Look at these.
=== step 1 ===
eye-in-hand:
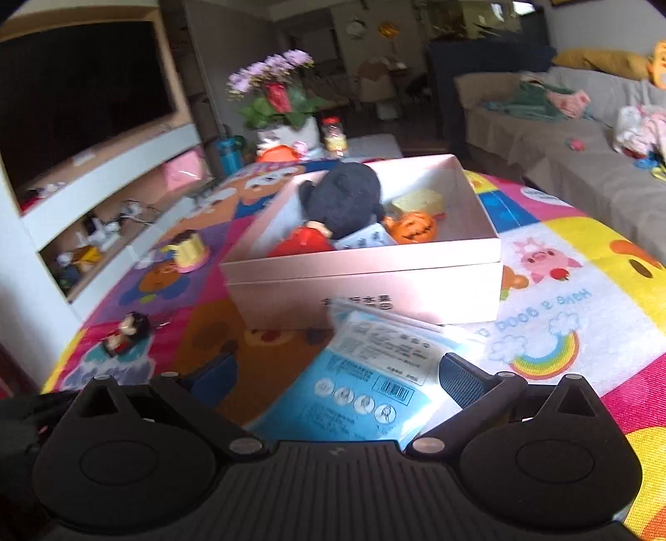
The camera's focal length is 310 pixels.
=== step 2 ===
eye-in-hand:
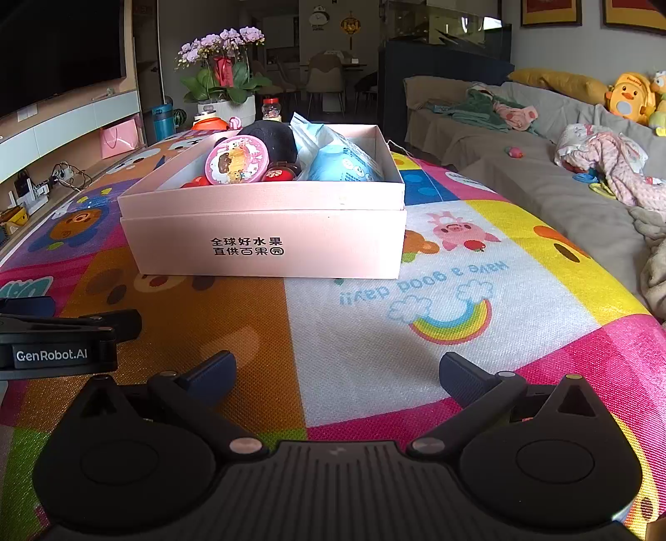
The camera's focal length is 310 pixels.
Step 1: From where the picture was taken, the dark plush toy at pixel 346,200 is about 30.3 centimeters away.
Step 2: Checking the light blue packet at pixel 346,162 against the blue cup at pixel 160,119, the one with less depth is the light blue packet.
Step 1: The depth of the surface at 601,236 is 23.4 centimeters.
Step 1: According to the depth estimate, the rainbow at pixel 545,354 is 16.4 centimeters from the camera.
